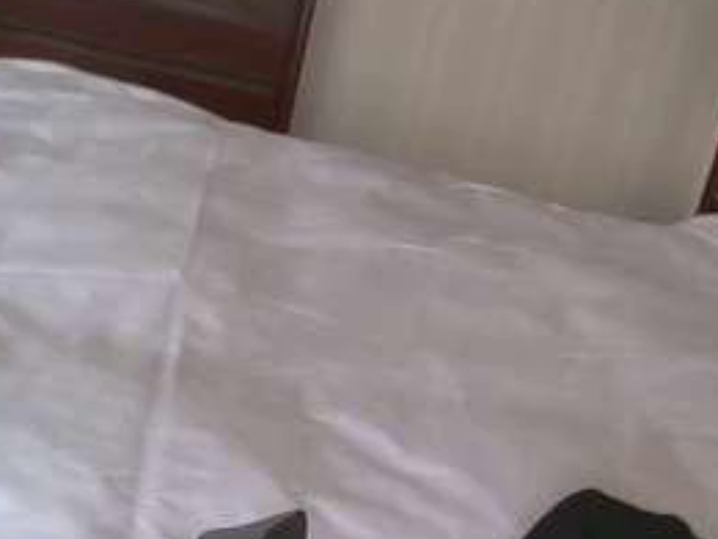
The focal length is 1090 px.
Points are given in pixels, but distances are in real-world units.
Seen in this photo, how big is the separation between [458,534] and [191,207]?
576 millimetres

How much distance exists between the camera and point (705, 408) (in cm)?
92.0

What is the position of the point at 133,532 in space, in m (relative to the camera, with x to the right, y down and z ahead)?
(-0.110, 0.131, 0.555)

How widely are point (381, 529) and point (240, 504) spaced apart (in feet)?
0.269

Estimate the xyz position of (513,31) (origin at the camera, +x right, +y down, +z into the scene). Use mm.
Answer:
(528, -806, 3656)

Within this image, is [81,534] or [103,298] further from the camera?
[103,298]

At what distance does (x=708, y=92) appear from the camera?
379.4cm

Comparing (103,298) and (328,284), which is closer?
(103,298)

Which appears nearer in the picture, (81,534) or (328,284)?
(81,534)

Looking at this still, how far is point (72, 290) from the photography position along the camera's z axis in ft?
2.805

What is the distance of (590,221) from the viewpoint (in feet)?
5.472

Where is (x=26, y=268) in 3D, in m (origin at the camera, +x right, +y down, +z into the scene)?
(-0.257, -0.001, 0.887)

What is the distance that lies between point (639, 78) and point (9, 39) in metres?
2.046

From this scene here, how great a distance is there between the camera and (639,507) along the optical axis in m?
0.717

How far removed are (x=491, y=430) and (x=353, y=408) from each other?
10.1cm

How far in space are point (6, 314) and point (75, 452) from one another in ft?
0.685

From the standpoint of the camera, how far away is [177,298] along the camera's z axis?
2.862 feet

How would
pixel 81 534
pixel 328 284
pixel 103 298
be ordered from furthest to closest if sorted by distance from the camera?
pixel 328 284 → pixel 103 298 → pixel 81 534

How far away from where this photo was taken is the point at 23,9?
9.838 ft

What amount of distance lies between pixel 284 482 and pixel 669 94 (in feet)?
11.256

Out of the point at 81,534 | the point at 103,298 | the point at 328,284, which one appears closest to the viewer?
the point at 81,534

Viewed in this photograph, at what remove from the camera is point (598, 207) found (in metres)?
3.883

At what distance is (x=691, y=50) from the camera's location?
3.742m
